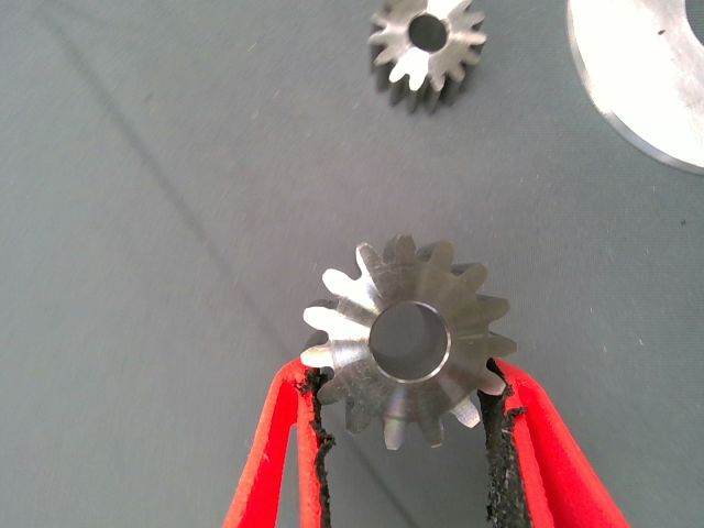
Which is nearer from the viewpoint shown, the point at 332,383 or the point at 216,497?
the point at 332,383

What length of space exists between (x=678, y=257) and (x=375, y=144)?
13.3cm

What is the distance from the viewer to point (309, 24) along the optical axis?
0.179 m

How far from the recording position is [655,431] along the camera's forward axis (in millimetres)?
173

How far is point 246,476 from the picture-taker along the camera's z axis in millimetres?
65

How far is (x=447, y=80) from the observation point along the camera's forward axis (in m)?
0.160

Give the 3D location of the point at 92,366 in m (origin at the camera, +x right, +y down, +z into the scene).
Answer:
(-0.110, 0.041, 0.175)

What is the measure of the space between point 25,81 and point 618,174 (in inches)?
9.97

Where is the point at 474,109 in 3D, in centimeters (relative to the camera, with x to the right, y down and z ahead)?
(4.8, -6.6, 17.7)

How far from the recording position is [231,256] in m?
0.176

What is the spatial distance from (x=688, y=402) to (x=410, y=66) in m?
0.173

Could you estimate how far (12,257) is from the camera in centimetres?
17.8

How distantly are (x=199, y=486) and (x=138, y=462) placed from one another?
0.089ft

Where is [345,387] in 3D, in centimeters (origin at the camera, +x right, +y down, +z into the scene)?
(-0.3, 2.2, 8.0)

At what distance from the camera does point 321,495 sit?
0.066 m

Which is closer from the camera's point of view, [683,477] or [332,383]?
[332,383]

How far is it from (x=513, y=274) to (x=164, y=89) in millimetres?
165

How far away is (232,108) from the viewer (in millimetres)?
179

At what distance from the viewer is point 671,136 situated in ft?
0.561

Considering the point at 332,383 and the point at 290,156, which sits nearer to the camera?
the point at 332,383

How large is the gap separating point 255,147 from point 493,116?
3.92 inches
